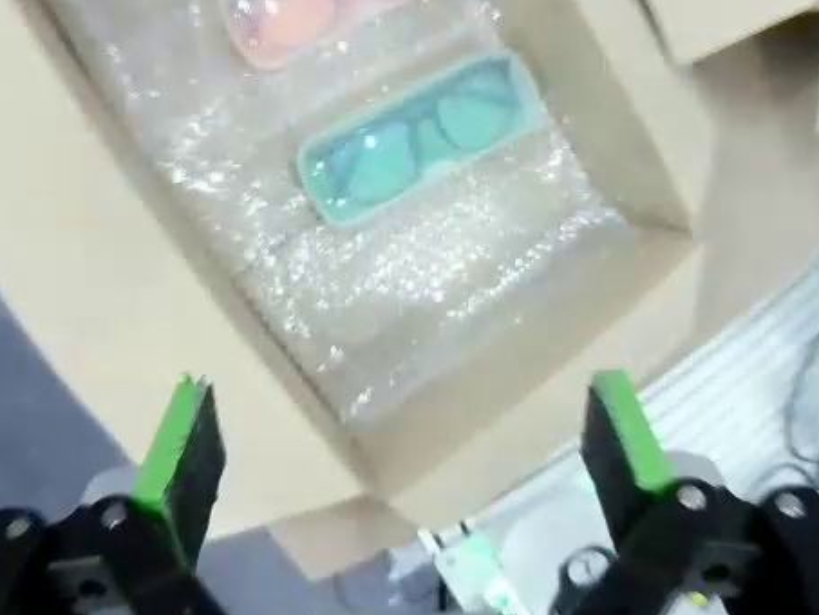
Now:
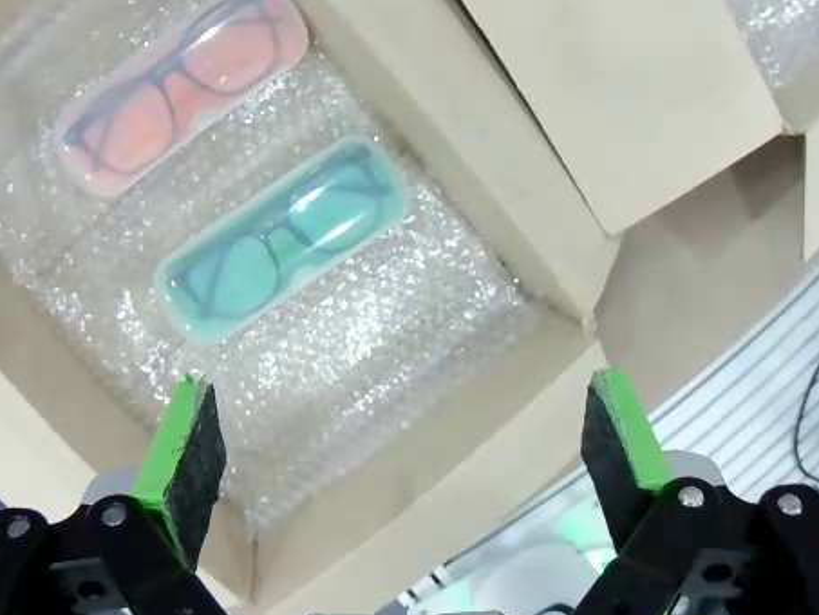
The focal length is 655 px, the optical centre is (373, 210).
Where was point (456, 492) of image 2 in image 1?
[590, 368]
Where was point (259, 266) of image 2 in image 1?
[397, 157]
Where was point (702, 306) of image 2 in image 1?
[748, 253]
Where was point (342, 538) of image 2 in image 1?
[478, 416]
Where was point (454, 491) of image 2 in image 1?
[589, 366]
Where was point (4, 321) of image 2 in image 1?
[145, 173]
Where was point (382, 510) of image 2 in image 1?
[519, 387]
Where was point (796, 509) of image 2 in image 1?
on the gripper
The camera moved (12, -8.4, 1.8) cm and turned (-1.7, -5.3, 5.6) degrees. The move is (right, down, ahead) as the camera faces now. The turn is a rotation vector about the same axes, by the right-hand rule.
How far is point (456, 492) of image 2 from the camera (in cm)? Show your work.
Same point in image 1: (590, 368)
Lens distortion: too large to triangulate
Depth by eye: about 32.5 cm
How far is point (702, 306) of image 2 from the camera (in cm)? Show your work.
Same point in image 1: (748, 253)
Lens distortion: too large to triangulate
Depth by eye: about 45.1 cm
